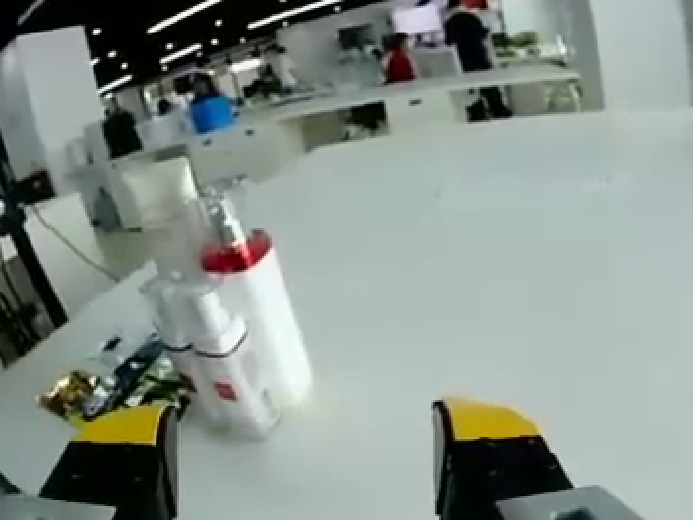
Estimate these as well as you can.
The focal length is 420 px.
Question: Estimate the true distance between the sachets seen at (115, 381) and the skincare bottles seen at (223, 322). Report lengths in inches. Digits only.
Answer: 8.2

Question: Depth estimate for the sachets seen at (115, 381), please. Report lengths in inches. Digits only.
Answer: 13.5

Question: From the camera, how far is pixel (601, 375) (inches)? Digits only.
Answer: 9.4

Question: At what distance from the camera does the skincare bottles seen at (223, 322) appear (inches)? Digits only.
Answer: 8.8

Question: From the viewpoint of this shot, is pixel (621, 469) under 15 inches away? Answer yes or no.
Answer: Yes.

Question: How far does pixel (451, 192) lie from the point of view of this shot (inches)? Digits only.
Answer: 24.3

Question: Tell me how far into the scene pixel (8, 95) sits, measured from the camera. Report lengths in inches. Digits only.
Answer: 118.6

